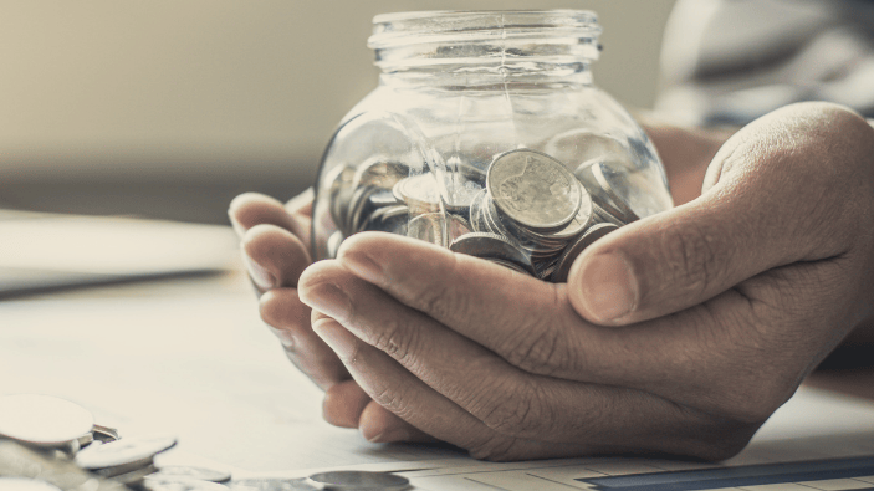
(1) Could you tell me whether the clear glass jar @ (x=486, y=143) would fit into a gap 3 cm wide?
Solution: nope
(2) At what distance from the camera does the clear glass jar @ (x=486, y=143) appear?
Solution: 34.3 cm
